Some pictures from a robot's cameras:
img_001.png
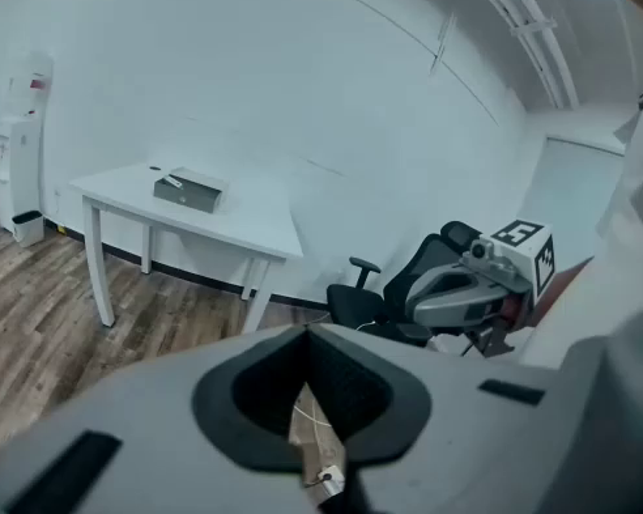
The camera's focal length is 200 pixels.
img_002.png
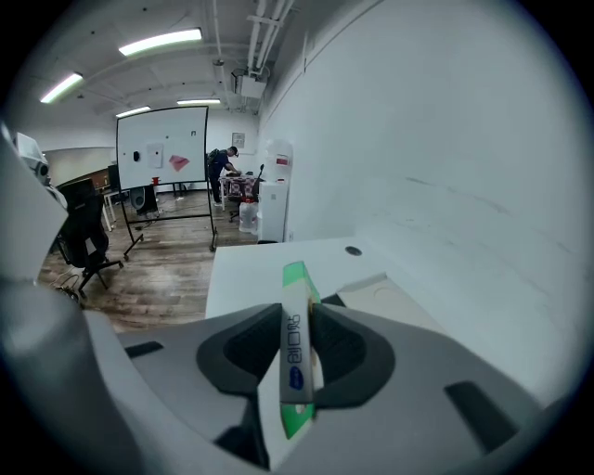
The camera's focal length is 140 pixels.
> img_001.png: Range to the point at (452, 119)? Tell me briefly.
Somewhere near 1.064 m.
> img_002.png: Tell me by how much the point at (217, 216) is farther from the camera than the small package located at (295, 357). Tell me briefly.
Close to 2.482 m.
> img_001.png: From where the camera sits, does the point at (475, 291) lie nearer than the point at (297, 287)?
yes
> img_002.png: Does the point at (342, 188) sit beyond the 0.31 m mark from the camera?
yes
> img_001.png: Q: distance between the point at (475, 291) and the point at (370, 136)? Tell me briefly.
Roughly 1.134 m.
